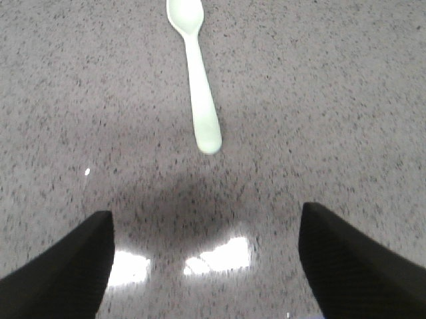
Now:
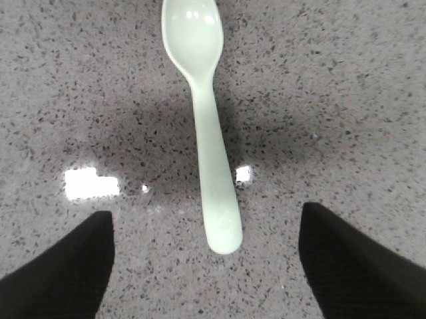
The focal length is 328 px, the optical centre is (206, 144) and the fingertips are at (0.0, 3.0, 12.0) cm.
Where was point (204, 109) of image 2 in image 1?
[192, 52]
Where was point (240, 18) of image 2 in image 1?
[214, 6]
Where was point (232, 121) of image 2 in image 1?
[212, 66]
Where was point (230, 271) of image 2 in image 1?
[214, 170]
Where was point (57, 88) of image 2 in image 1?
[100, 43]
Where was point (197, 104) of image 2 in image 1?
[188, 49]
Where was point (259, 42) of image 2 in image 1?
[226, 20]
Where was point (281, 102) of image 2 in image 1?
[243, 55]
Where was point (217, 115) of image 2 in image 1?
[201, 57]
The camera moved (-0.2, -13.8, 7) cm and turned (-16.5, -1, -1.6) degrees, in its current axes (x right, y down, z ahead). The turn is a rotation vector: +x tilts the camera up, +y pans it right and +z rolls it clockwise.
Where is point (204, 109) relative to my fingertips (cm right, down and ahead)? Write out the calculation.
Same point in image 1: (192, 52)
Lens distortion: small
Corrected for the turn = (192, 52) rotated by (16.5, 1, 1.6) degrees = (201, -63)
Parallax in y = -63 - 109 = -172 px
Pixels from centre = -63 - 144 = -207 px
Depth = (focal length · move down - pixels from centre · move ahead) / parallax = (328 · (-13.8) - (-207) · 7) / (-172) = (-4526.4 - (-1449)) / (-172) = -3077.4 / (-172) = 17.9 cm
Right of the camera = (x - centre x) · depth / focal length = (204 - 206) · 17.9 / 328 = -0.1 cm
Down from the camera = (y - centre y) · depth / focal length = (109 - 144) · 17.9 / 328 = -1.9 cm
From the fingertips = (right, down, depth) - fingertips = (-0.1, -1.9, 17.9) - (0.0, 3.0, 12.0) = (-0.1, -4.9, 5.9) cm
Between the fingers? no
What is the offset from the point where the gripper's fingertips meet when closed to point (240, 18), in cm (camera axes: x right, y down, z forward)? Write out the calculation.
Same point in image 1: (214, 6)
Lens distortion: small
Corrected for the turn = (214, 6) rotated by (16.5, 1, 1.6) degrees = (228, -124)
Parallax in y = -124 - 18 = -142 px
Pixels from centre = -124 - 144 = -268 px
Depth = (focal length · move down - pixels from centre · move ahead) / parallax = (328 · (-13.8) - (-268) · 7) / (-142) = (-4526.4 - (-1876)) / (-142) = -2650.4 / (-142) = 18.7 cm
Right of the camera = (x - centre x) · depth / focal length = (240 - 206) · 18.7 / 328 = 1.9 cm
Down from the camera = (y - centre y) · depth / focal length = (18 - 144) · 18.7 / 328 = -7.2 cm
From the fingertips = (right, down, depth) - fingertips = (1.9, -7.2, 18.7) - (0.0, 3.0, 12.0) = (1.9, -10.2, 6.7) cm
Between the fingers? no
